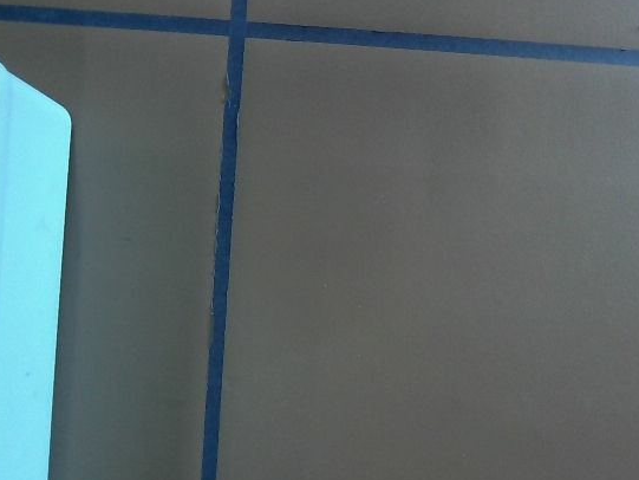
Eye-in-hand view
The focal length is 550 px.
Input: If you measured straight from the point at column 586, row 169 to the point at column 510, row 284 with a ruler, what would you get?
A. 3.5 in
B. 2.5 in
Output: A
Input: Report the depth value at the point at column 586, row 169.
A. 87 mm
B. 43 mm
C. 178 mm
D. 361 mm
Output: D
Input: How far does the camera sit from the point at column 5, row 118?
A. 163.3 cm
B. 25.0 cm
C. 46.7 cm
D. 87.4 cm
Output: B
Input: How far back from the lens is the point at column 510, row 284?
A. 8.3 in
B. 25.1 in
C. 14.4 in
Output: C
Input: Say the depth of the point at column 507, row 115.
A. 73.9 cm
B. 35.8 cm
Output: B
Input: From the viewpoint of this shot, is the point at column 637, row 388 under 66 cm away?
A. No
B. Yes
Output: B
